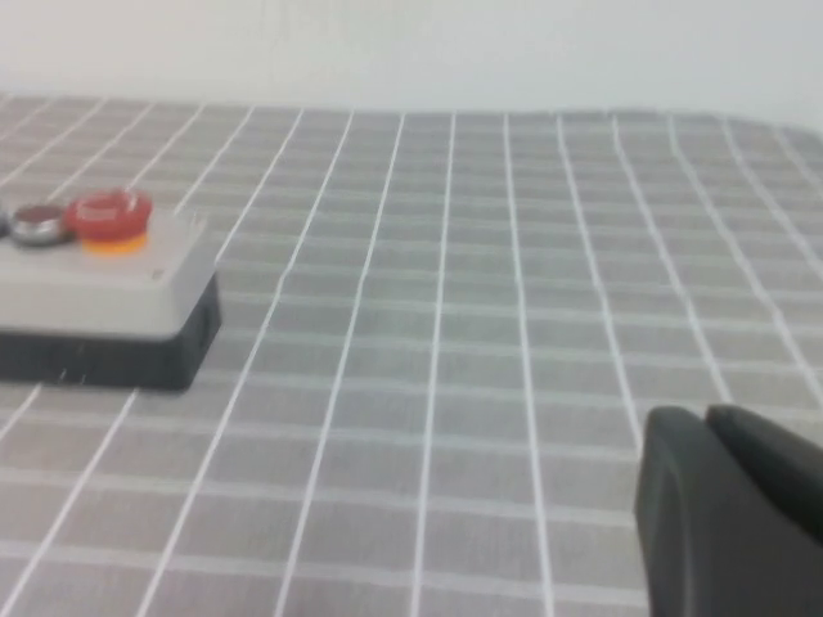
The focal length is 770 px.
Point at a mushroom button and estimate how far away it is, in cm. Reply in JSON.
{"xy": [111, 216], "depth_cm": 34.4}
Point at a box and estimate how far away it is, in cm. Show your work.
Location: (109, 289)
Endpoints: (110, 190), (110, 387)
Size in the image = 387 − 190 = 197 px
Physical size ≈ 9.3 cm
Distance = focal length × physical size ÷ size in the image = 770 × 9.3 ÷ 197 = 36.4 cm
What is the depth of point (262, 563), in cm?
29.2
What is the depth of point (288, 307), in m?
0.442
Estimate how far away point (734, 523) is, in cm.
6.0
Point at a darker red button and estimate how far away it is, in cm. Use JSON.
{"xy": [39, 225], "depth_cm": 34.7}
